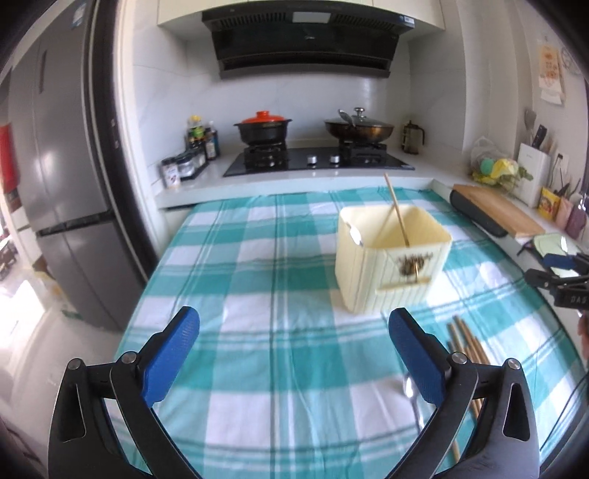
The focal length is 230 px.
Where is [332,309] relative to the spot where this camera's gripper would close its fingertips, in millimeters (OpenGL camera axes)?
(64, -70, -220)

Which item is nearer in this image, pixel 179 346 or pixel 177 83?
pixel 179 346

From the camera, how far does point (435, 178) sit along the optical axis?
72.5 centimetres

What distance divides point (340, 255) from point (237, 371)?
0.775 feet

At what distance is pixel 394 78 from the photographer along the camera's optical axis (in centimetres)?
96.5

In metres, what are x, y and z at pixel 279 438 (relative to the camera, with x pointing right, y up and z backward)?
(-0.015, -0.220, -0.187)

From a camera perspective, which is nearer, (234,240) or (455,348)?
(455,348)

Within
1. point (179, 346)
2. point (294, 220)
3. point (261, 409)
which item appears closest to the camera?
point (179, 346)

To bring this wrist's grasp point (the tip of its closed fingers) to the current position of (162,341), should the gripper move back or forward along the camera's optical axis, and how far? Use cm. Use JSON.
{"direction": "back", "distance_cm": 5.3}

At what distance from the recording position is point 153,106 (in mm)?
624

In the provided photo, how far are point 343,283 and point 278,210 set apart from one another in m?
0.350

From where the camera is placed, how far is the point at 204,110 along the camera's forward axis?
1024 millimetres

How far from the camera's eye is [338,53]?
31.62 inches

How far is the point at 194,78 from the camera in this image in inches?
35.95

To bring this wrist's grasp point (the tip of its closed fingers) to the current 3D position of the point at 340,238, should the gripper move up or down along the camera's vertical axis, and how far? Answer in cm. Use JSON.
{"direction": "up", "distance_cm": 4.4}

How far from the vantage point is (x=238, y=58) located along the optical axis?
0.799m

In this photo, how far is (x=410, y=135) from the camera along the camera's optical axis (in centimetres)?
105.4

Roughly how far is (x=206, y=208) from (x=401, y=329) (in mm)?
697

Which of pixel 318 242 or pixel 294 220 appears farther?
pixel 294 220

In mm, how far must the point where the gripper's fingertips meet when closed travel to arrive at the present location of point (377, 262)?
180

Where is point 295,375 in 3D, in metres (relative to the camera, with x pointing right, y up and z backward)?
(0.003, -0.170, -0.260)

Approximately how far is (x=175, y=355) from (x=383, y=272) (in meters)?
0.266

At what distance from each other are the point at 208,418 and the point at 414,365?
10.19 inches

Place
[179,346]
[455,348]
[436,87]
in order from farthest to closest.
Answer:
[436,87] → [455,348] → [179,346]

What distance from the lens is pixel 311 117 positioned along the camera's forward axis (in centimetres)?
110.7

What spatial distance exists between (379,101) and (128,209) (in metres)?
1.345

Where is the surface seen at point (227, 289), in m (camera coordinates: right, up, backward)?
(-0.119, -0.083, -0.398)
